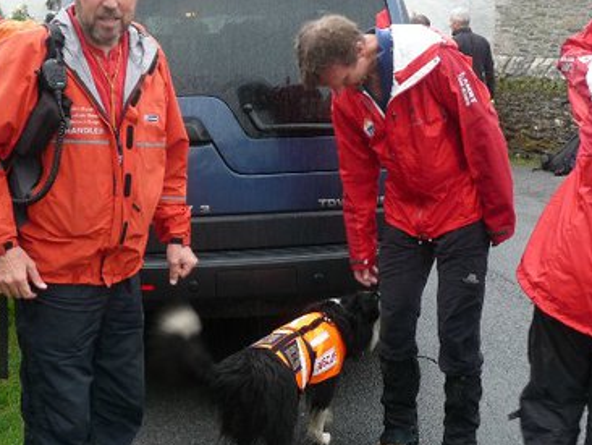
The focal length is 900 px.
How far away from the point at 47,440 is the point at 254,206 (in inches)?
72.2

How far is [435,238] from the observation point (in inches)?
148

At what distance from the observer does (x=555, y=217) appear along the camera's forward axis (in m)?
3.23

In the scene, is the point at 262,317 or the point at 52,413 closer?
the point at 52,413

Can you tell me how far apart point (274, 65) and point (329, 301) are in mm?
1233

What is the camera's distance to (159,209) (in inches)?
136

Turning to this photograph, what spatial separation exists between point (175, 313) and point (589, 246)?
2230mm

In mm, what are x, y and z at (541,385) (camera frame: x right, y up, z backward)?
(887, -592, -3261)

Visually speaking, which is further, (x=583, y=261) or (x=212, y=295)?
(x=212, y=295)

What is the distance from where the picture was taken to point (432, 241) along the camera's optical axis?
149 inches

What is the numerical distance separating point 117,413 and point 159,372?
6.34 feet

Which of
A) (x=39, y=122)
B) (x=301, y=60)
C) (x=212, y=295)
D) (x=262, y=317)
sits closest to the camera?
(x=39, y=122)

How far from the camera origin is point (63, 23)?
117 inches

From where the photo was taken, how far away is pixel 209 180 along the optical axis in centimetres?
451

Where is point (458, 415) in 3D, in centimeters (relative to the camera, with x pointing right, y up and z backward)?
(70, -83, -385)

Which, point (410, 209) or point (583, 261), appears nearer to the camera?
point (583, 261)

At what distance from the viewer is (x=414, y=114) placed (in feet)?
11.8

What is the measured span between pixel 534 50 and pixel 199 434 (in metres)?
17.9

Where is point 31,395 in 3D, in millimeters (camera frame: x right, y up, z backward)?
(-924, -605, -3111)

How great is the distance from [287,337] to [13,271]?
55.5 inches

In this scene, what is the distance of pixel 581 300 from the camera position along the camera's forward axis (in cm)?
306

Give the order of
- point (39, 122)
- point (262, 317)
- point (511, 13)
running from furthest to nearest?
point (511, 13), point (262, 317), point (39, 122)

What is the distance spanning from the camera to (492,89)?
14.6 metres
